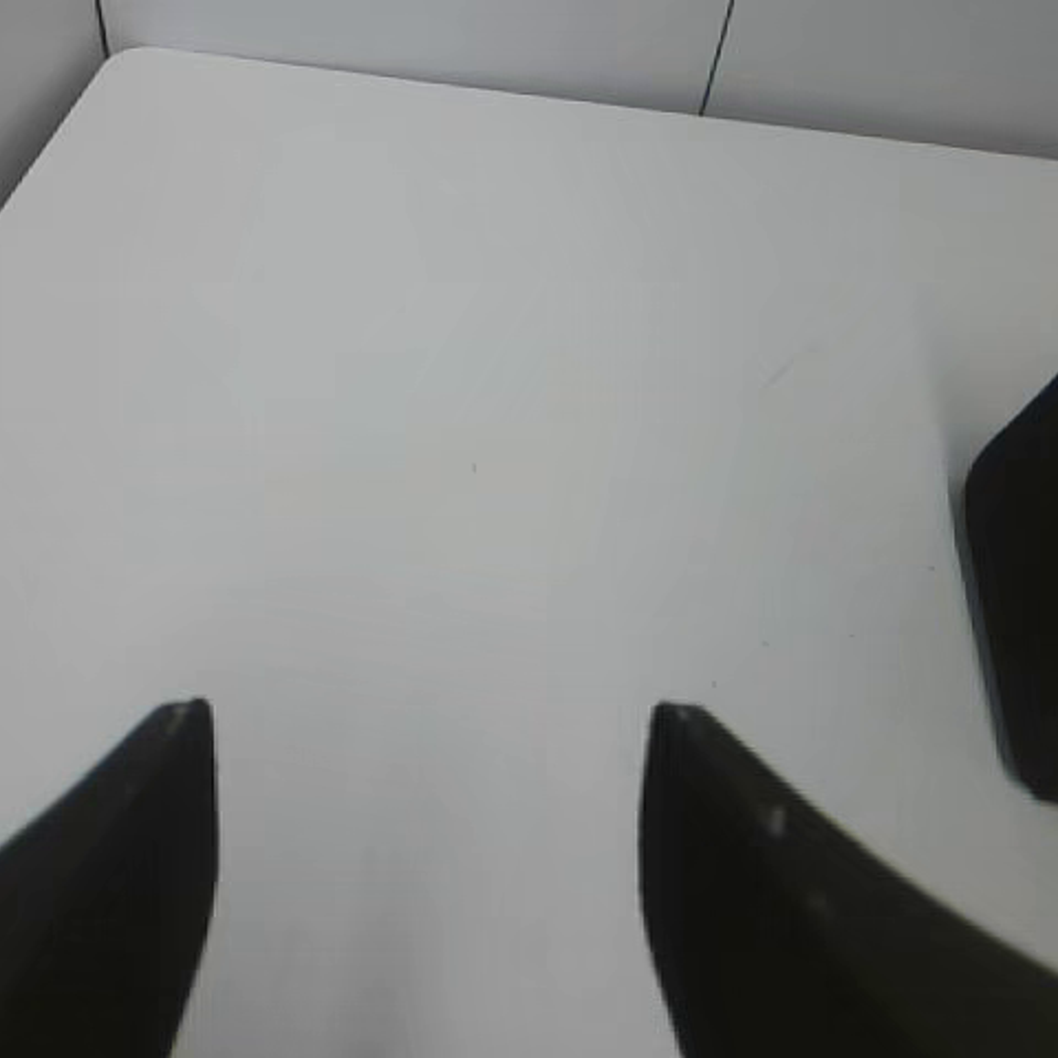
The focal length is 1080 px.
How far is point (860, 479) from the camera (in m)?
0.42
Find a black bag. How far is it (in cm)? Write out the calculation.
Position in the image: (1045, 598)
Edge pixels: (1033, 400), (1033, 794)
Apparent size = 794 - 400 = 394 px
Actual size ~ 13.4 cm
Depth = focal length * actual size / apparent size = 1080 * 13.4 / 394 = 36.7 cm
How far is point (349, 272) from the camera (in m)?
0.49
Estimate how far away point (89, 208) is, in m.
0.51
